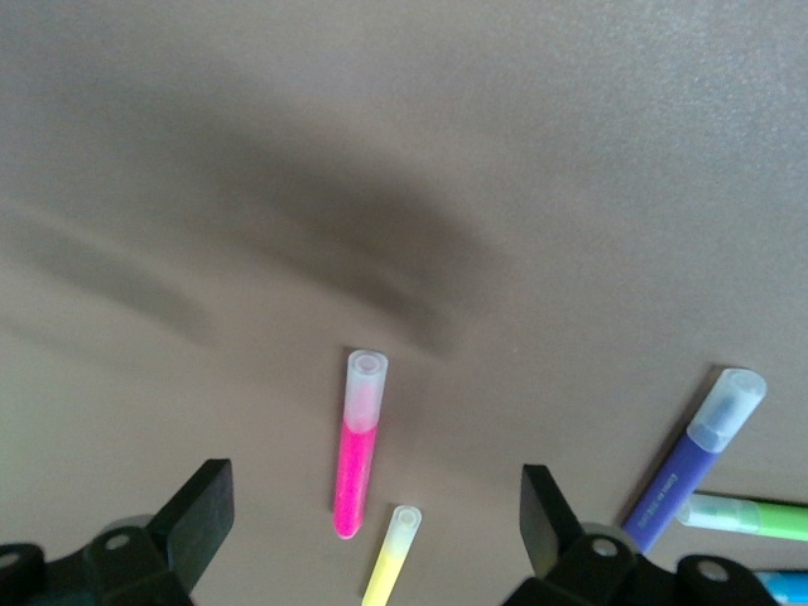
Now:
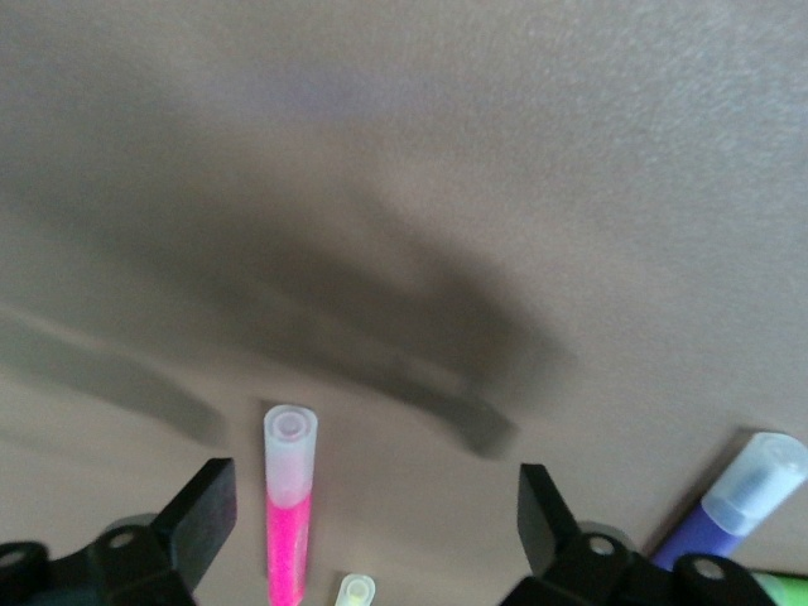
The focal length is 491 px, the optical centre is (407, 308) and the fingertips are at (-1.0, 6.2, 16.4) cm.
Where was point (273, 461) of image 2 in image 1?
[352, 392]
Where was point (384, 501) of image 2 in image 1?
[434, 433]
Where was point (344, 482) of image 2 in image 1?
[402, 416]
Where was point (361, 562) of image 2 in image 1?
[411, 492]
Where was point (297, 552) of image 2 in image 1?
[363, 477]
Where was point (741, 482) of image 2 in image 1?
[715, 409]
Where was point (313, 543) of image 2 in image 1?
[374, 472]
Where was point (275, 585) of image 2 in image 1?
[341, 508]
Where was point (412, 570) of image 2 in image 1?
[453, 500]
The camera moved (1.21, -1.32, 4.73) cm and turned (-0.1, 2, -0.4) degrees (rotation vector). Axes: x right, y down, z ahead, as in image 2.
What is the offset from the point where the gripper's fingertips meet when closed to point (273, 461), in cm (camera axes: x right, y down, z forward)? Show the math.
Match in image 1: (352, 392)
Lens distortion: small
Corrected for the turn = (352, 392) rotated by (0.1, -2, 0.4) degrees = (334, 391)
Shift in y = 391 - 461 = -70 px
Pixels from centre = 391 - 308 = 83 px
Depth = (focal length × move down - pixels from centre × move ahead) / shift = (491 × (-1.32) - 83 × 4.73) / (-70) = (-648.12 - 392.59) / (-70) = -1040.71 / (-70) = 14.9 cm
Right of the camera = (x - centre x) × depth / focal length = (273 - 407) × 14.9 / 491 = -4.1 cm
Down from the camera = (y - centre y) × depth / focal length = (461 - 308) × 14.9 / 491 = 4.6 cm
Offset = (right, down, depth) - fingertips = (-4.1, 4.6, 14.9) - (-1.0, 6.2, 16.4) = (-3.1, -1.6, -1.5) cm
If I closed now, would that point be between the fingertips? maybe
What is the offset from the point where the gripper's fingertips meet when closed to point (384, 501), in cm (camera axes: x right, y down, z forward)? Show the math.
Match in image 1: (434, 433)
Lens distortion: small
Corrected for the turn = (434, 433) rotated by (0.1, -2, 0.4) degrees = (416, 432)
Shift in y = 432 - 501 = -69 px
Pixels from centre = 432 - 308 = 124 px
Depth = (focal length × move down - pixels from centre × move ahead) / shift = (491 × (-1.32) - 124 × 4.73) / (-69) = (-648.12 - 586.52) / (-69) = -1234.64 / (-69) = 17.9 cm
Right of the camera = (x - centre x) × depth / focal length = (384 - 407) × 17.9 / 491 = -0.8 cm
Down from the camera = (y - centre y) × depth / focal length = (501 - 308) × 17.9 / 491 = 7.0 cm
Offset = (right, down, depth) - fingertips = (-0.8, 7.0, 17.9) - (-1.0, 6.2, 16.4) = (0.2, 0.8, 1.5) cm
If I closed now, would that point be between the fingertips? maybe
